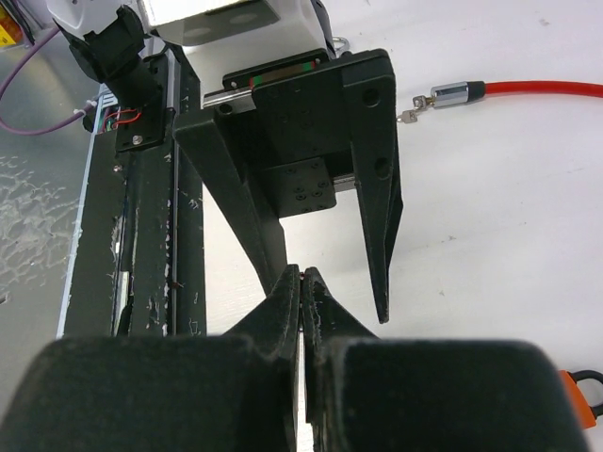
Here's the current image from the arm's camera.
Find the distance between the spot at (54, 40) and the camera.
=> 0.70 m
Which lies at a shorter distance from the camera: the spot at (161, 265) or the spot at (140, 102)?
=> the spot at (161, 265)
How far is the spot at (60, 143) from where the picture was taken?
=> 0.55 m
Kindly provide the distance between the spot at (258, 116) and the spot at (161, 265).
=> 0.30 m
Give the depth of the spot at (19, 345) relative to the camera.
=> 0.40 m
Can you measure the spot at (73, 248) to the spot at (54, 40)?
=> 0.50 m
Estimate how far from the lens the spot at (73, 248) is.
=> 0.45 m
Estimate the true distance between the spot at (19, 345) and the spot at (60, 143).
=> 0.30 m
